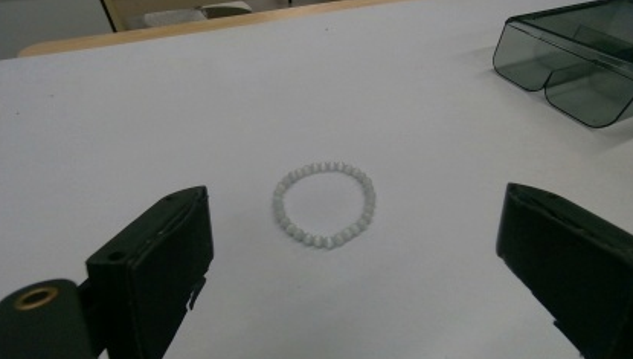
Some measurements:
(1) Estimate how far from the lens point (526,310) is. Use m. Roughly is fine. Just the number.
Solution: 0.16
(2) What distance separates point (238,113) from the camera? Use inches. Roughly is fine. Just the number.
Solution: 11
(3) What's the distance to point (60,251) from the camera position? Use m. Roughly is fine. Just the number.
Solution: 0.18
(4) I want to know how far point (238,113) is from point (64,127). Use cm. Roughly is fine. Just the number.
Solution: 13
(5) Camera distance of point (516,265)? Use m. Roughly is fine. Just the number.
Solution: 0.08
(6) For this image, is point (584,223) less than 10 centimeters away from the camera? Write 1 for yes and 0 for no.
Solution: 1
